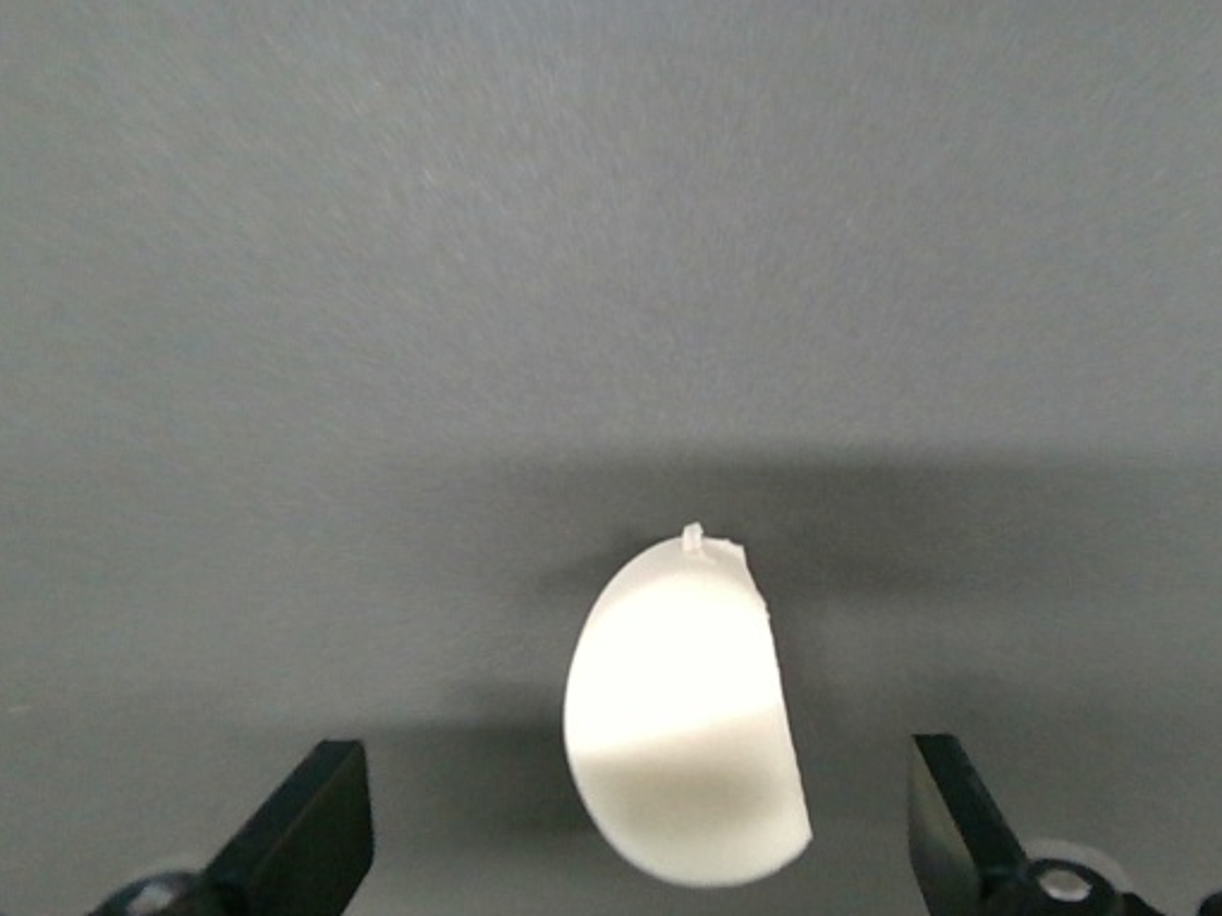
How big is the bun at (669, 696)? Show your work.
Physical span ~ 6.3 cm
Endpoints: (642, 553), (707, 889)
Span in the image = sqrt((707 - 642)**2 + (889 - 553)**2) = 342 px
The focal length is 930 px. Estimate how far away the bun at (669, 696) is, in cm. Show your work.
Distance = focal length * physical span / span in the image = 930 * 6.3 / 342 = 17.1 cm
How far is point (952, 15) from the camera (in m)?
0.186
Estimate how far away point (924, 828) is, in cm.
14.0
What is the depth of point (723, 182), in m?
0.189
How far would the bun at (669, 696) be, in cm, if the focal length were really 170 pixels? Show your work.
Distance = focal length * physical span / span in the image = 170 * 6.3 / 342 = 3.1 cm
